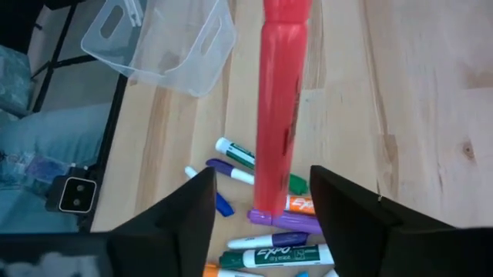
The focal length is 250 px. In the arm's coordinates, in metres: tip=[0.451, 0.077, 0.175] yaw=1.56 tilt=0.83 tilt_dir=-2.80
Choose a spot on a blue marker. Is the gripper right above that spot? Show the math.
Blue marker: pixel (223, 207)
Spot straight below the gripper: (270, 180)
Offset right in the image ≈ -0.098 m
Offset up in the image ≈ 0.011 m, ignoring height (the point only appears below the landing spot because of the viewpoint)
Image right, in the arm's axes = (cos(yaw), sin(yaw)) = (cos(1.56), sin(1.56)) = (0.011, 1.000)
Image up, in the arm's axes = (-sin(yaw), cos(yaw)) = (-1.000, 0.011)
Move = offset right · image right + offset up · image up = -0.098 · (0.011, 1.000) + 0.011 · (-1.000, 0.011) = (-0.012, -0.098) m
New position = tip + move = (0.451, 0.077) + (-0.012, -0.098) = (0.439, -0.021) m
Distance to move = √((-0.012)² + (-0.098)²) = 0.099 m
Lined up (within 0.02 m)? 0.099 ≥ 0.02, so no
